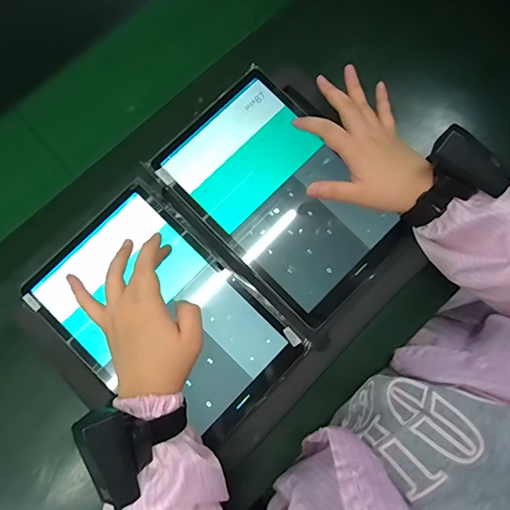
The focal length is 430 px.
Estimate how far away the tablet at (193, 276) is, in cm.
44.0
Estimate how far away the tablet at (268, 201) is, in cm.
46.4
